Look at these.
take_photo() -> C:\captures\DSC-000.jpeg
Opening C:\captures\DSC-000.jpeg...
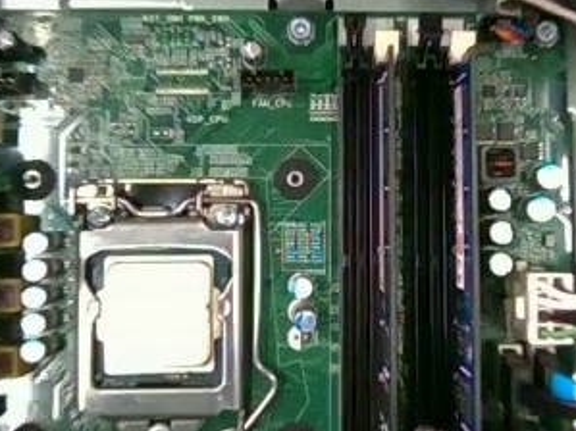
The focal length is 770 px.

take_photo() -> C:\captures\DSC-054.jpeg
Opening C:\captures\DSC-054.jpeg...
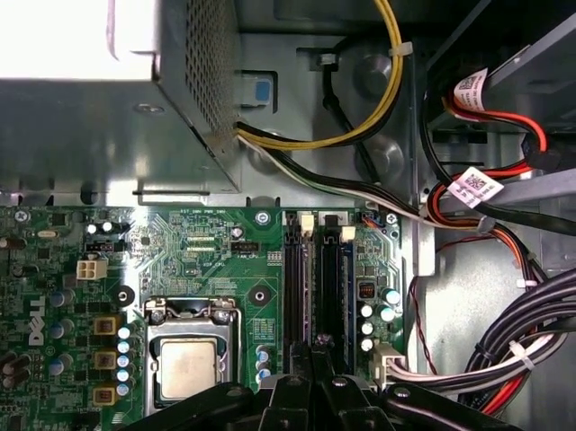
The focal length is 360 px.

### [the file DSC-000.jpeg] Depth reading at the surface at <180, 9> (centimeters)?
Around 22.5cm

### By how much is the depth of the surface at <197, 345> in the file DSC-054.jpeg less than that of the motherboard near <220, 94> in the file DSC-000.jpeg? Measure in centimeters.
3.4cm

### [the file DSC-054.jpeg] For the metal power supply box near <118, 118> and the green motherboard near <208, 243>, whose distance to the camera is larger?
The green motherboard

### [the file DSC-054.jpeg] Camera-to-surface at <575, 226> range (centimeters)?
Around 13.8cm

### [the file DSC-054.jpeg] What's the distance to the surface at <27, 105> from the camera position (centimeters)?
Around 7.0cm

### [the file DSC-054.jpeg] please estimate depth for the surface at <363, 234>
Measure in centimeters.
Around 20.2cm

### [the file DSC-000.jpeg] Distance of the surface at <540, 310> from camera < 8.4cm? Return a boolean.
False

